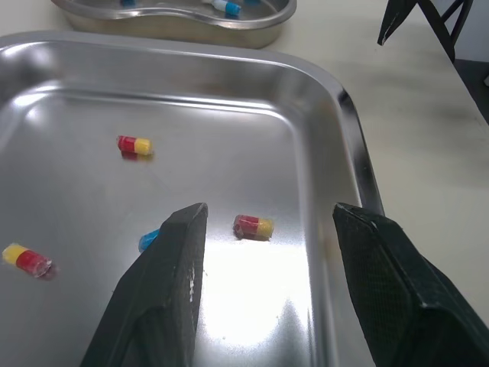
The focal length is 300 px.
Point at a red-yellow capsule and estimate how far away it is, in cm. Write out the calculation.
Position in the image: (254, 227)
Edges: (234, 226), (273, 229)
Apparent span = √((273 − 234)² + (229 − 226)²) = 39 px
Actual span ≈ 1.8 cm
Depth = focal length × actual span / apparent span = 300 × 1.8 / 39 = 13.8 cm
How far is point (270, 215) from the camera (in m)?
0.147
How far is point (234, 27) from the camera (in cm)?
19.7
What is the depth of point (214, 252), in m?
0.134
